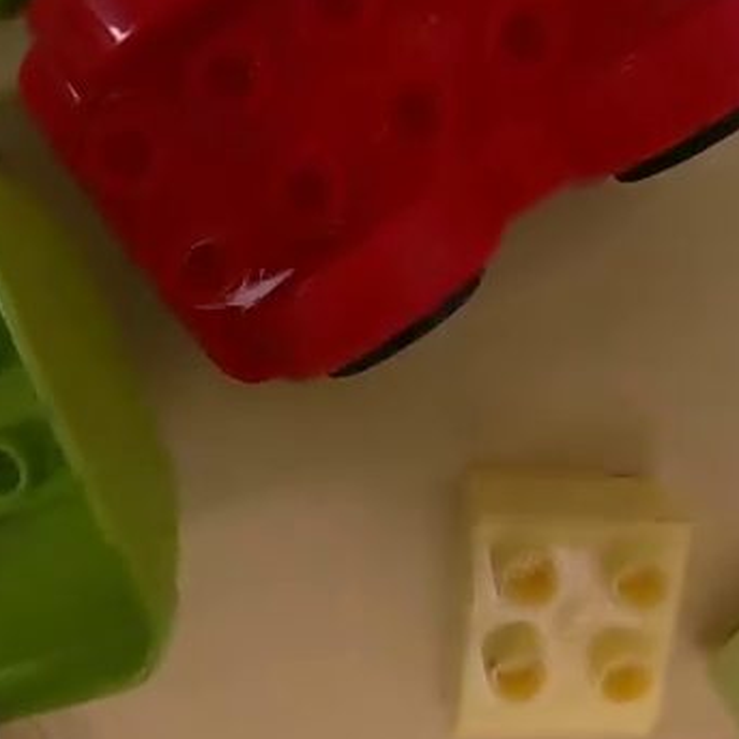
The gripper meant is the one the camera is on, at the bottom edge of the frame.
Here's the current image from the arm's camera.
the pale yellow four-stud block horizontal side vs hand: Right
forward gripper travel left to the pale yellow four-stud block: 3 cm
